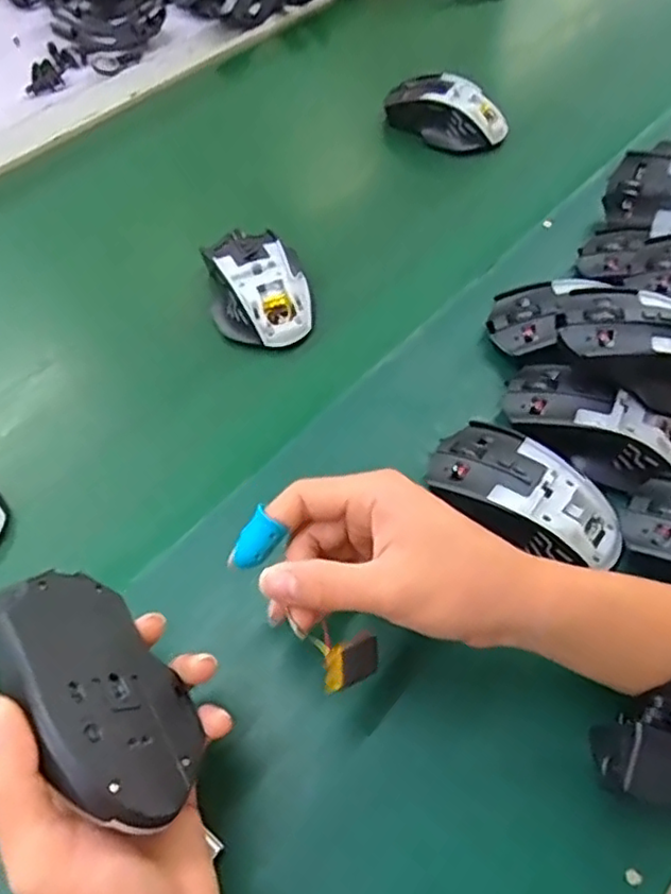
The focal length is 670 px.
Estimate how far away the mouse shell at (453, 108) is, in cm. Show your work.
Edges: (395, 86), (504, 140)
Real span: about 11.5 cm
Span in pixels = sqrt((504 - 395)^2 + (140 - 86)^2) = 122 px
Depth = focal length * real span / span in pixels = 670 * 11.5 / 122 = 63.2 cm
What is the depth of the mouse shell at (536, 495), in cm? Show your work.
Edges: (439, 441), (621, 555)
Real span: about 12.3 cm
Span in pixels = sqrt((621 - 439)^2 + (555 - 441)^2) = 215 px
Depth = focal length * real span / span in pixels = 670 * 12.3 / 215 = 38.3 cm
